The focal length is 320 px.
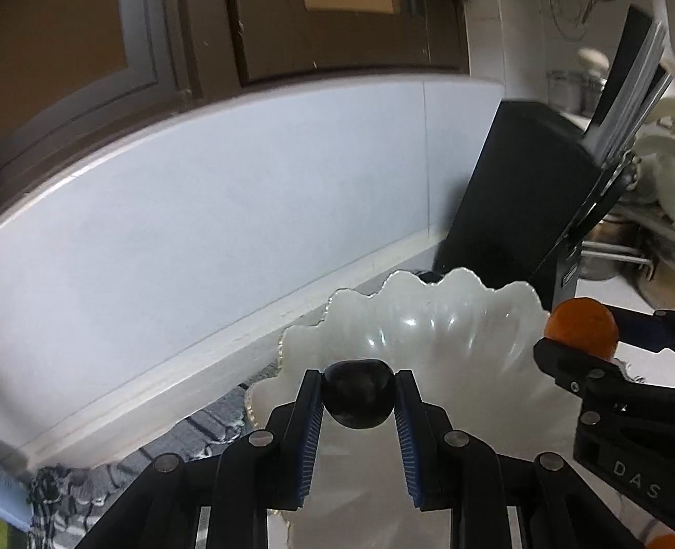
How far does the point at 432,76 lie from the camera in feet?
1.096

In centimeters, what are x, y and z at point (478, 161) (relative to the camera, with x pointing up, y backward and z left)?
(10.9, -26.6, -13.0)

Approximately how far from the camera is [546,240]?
0.764 feet

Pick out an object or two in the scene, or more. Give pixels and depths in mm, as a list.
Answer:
- checked cloth [196,438]: 248 mm
- dark plum [359,394]: 107 mm
- white scalloped bowl [465,319]: 284 mm

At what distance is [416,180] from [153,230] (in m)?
0.279

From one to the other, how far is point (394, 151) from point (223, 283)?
21.6 centimetres

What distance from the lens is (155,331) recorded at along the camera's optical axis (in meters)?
0.248

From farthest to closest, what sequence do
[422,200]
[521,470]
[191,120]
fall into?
[422,200], [191,120], [521,470]

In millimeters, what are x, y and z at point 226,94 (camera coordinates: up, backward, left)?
(173, -258, 108)

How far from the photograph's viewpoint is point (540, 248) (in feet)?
0.791

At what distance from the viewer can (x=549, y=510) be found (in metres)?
0.042

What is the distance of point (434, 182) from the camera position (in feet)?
1.216

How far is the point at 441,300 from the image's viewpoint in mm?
292

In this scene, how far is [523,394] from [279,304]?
246 millimetres

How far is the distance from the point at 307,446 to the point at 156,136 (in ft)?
0.728

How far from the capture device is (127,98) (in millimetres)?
257

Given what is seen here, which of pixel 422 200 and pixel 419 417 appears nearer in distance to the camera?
pixel 419 417

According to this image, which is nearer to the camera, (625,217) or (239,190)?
(239,190)
